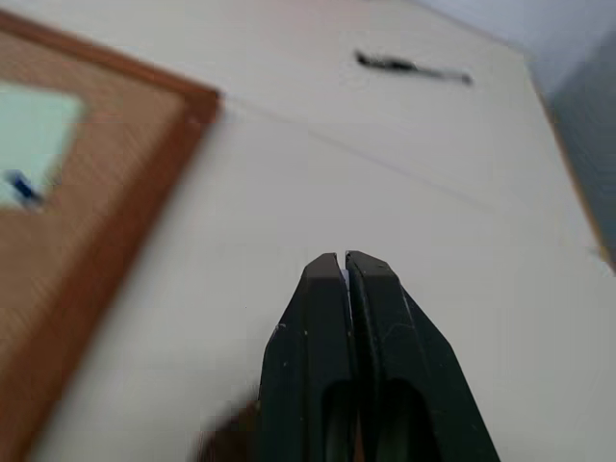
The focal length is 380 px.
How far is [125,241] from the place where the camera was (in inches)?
6.56

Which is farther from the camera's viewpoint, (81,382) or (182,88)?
(182,88)

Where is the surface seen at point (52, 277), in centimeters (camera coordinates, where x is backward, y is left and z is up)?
(-14.8, 9.9, -1.8)

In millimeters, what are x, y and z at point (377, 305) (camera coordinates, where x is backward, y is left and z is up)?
(-70, -14, -14)

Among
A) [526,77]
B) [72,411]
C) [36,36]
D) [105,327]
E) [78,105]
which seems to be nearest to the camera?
[72,411]

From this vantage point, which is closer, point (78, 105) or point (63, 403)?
point (63, 403)

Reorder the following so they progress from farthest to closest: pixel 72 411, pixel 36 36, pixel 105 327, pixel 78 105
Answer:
pixel 36 36 → pixel 78 105 → pixel 105 327 → pixel 72 411

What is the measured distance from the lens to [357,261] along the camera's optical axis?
0.09m

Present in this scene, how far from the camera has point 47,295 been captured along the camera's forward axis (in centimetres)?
14.3

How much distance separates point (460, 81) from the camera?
444 millimetres

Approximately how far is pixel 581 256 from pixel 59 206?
0.36 meters

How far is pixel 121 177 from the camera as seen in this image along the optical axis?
0.19 metres

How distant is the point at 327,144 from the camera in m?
0.28

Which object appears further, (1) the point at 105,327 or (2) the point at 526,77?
(2) the point at 526,77

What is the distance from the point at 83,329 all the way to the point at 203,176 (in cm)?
11.0

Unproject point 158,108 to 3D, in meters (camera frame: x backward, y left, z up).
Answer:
(-0.230, 0.088, 0.076)

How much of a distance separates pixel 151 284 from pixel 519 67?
622 mm

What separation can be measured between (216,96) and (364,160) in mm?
116

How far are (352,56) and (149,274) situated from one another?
0.33m

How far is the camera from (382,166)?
0.29 metres

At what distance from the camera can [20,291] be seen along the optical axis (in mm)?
141

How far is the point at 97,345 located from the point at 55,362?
18 millimetres

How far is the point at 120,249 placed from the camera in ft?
0.54
